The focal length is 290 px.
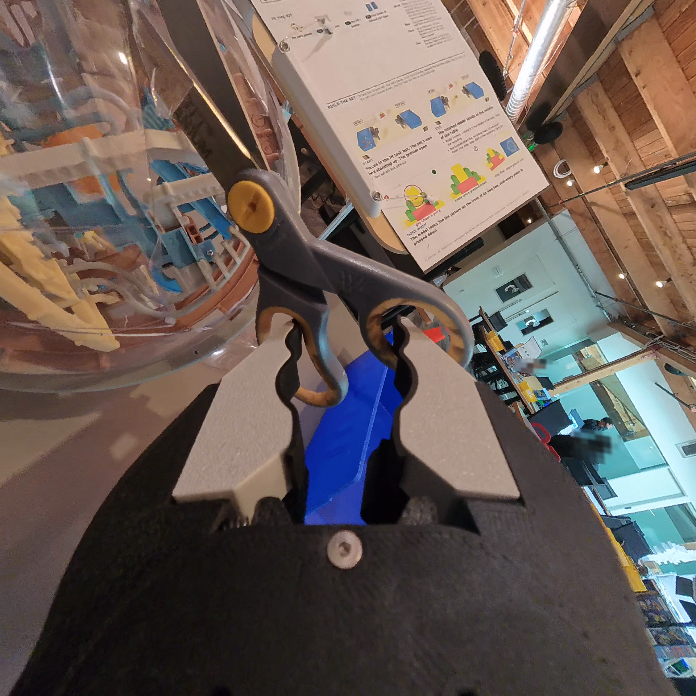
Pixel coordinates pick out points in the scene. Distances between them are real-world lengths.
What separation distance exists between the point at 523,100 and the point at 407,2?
5.60m

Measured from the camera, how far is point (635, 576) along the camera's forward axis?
74.38 inches

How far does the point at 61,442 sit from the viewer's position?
165mm

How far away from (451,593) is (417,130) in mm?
484

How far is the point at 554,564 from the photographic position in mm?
51

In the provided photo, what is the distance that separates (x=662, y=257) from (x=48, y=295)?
6.51 metres

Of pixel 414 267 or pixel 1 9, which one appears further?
pixel 414 267

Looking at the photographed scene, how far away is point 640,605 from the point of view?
1864 millimetres

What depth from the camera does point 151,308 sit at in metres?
0.14

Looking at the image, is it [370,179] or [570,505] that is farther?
[370,179]

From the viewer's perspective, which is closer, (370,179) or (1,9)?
(1,9)

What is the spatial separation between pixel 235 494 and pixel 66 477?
0.17 meters

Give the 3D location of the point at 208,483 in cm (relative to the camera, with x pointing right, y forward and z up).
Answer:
(-3.0, 6.3, -2.9)

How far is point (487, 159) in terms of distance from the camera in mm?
423

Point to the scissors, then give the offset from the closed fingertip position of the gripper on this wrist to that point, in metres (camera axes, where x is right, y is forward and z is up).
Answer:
[301,260], offset (-0.018, -0.040, 0.019)

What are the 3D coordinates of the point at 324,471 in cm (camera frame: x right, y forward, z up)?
(-1.8, 23.0, -9.7)

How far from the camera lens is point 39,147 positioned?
0.09 metres

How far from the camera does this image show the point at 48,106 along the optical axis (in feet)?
0.29
